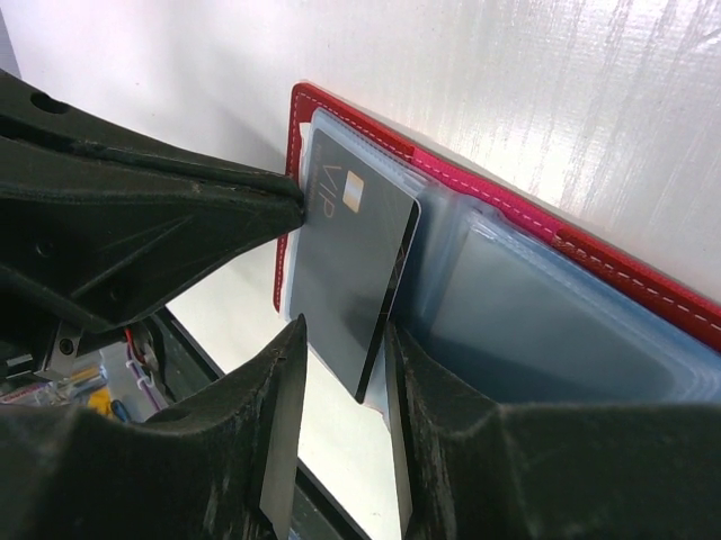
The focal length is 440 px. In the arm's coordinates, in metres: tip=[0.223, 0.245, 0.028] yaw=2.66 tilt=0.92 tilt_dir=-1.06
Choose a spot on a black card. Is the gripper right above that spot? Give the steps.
Black card: pixel (349, 260)
Going straight down, the gripper lands at: (356, 325)
Gap right in the picture ~ -0.004 m
Gap up in the picture ~ 0.023 m
Picture right, in the arm's axes = (cos(yaw), sin(yaw)) = (cos(2.66), sin(2.66)) = (-0.886, 0.463)
Picture up, in the arm's axes = (-sin(yaw), cos(yaw)) = (-0.463, -0.886)
Move = gap right * picture right + gap up * picture up = -0.004 * (-0.886, 0.463) + 0.023 * (-0.463, -0.886) = (-0.007, -0.022) m
Goal = tip + move = (0.223, 0.245) + (-0.007, -0.022) = (0.216, 0.223) m
Length of the move = sqrt((-0.007)**2 + (-0.022)**2) = 0.023 m
Lined up (within 0.02 m)? 0.023 >= 0.02, so no
